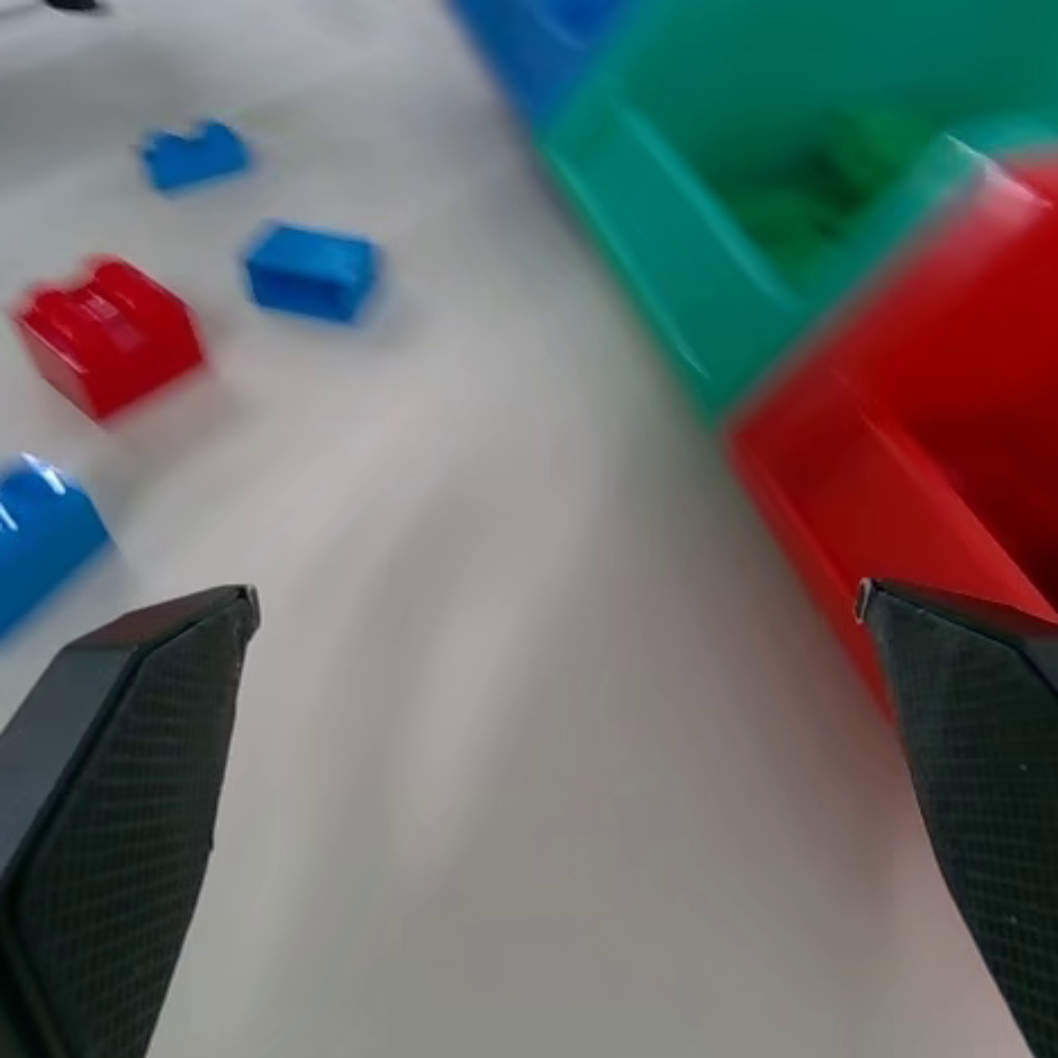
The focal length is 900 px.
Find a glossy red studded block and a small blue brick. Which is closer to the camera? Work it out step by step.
Glossy red studded block: at (109, 337), depth: about 20.8 cm
Small blue brick: at (14, 540), depth: about 16.9 cm
Depths: 16.9 < 20.8
Closer to the camera: small blue brick
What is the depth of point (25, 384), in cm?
22.7
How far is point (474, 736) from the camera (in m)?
0.16
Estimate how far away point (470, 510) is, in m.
0.20
